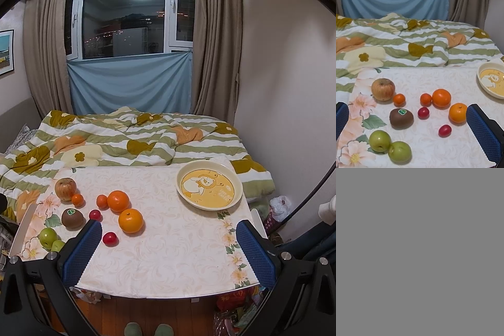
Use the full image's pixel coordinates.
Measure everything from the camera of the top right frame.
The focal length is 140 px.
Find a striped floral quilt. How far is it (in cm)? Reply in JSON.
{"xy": [375, 48], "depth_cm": 91.4}
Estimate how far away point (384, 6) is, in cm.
156.0
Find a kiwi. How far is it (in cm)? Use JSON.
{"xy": [401, 118], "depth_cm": 33.4}
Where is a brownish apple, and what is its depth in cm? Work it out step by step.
Location: (383, 89)
Edge pixels: (371, 89), (395, 89)
Span in the image = 395 - 371 = 24 px
Real span ≈ 7.0 cm
Depth = focal length · real span / span in the image = 140 · 7.0 / 24 = 40.8 cm
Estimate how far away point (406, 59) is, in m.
0.89
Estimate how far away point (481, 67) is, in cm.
50.6
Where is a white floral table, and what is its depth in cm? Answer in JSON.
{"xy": [438, 158], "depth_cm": 27.5}
